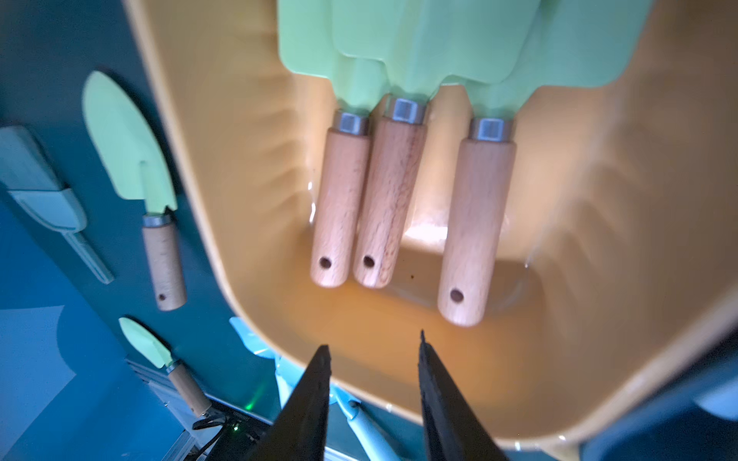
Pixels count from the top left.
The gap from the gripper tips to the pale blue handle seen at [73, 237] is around 41.7 centimetres.
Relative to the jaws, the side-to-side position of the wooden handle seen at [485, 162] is 3.8 centimetres to the right.
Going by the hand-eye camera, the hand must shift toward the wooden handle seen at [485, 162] up.
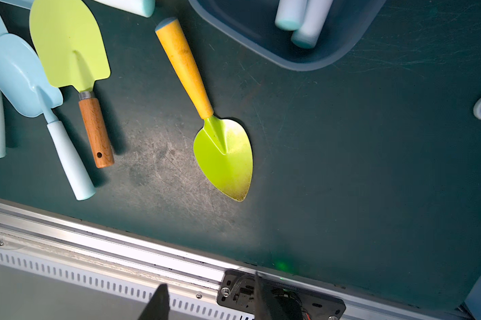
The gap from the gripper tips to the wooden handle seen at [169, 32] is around 22.1 centimetres.
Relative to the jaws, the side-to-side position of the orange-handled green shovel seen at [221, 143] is 1.2 centimetres to the right.
